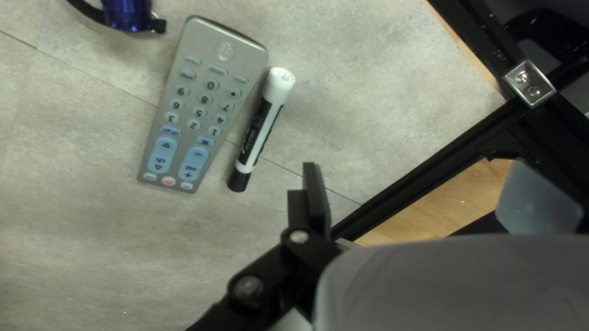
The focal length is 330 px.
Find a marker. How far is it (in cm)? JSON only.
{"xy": [281, 79], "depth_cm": 21.6}
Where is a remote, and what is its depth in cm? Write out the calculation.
Pixel: (219, 59)
Edge pixels: (162, 96), (234, 120)
Apparent size = sqrt((234 - 162)**2 + (120 - 96)**2) = 76 px
Actual size ~ 4.7 cm
Depth = focal length * actual size / apparent size = 330 * 4.7 / 76 = 20.4 cm
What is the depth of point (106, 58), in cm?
21.2
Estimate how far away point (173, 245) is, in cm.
37.5
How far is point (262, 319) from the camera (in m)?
0.10
